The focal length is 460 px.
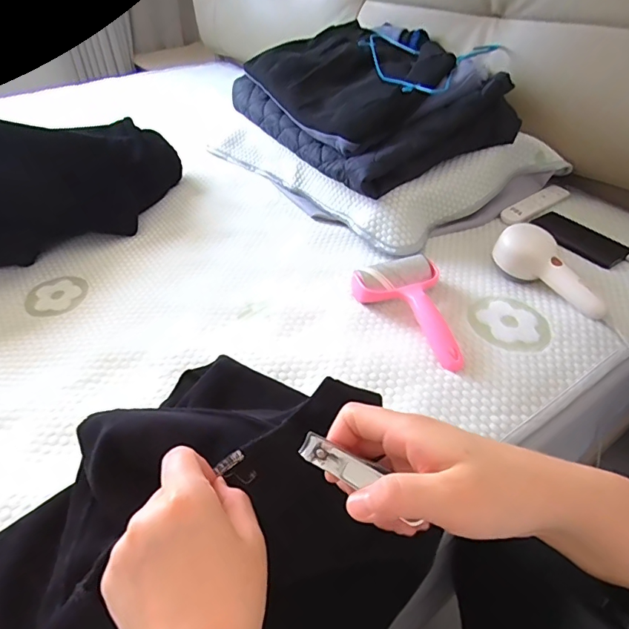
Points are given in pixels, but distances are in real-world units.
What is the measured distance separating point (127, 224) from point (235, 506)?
681 millimetres

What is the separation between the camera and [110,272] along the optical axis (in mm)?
739

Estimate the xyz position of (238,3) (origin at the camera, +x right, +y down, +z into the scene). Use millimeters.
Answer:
(-254, -1038, 1538)

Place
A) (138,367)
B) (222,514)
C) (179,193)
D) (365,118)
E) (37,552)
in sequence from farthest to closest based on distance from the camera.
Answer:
1. (179,193)
2. (365,118)
3. (138,367)
4. (37,552)
5. (222,514)

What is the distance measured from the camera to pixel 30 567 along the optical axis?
34.7 cm

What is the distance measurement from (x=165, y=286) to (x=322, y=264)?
24.6 centimetres

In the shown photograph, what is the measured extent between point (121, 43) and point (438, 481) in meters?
2.448

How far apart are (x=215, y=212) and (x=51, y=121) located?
1023 millimetres

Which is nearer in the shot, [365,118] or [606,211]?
[365,118]

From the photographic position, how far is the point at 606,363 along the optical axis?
0.554 meters

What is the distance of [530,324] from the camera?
1.946ft

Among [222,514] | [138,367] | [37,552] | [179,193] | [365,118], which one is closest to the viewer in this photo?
[222,514]

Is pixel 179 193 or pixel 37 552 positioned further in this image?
pixel 179 193

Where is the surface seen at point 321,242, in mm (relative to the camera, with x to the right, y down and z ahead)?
(12, -123, 794)

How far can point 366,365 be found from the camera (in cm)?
55.0

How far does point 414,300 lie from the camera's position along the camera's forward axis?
0.592 metres

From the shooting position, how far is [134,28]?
2209mm

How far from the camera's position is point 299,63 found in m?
0.956

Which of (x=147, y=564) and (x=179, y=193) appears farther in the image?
(x=179, y=193)

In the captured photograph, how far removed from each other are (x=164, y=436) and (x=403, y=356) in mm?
301

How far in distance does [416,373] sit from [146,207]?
2.000 ft

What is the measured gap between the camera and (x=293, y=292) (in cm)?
68.3

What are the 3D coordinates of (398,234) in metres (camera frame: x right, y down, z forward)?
(0.132, -0.126, 0.722)
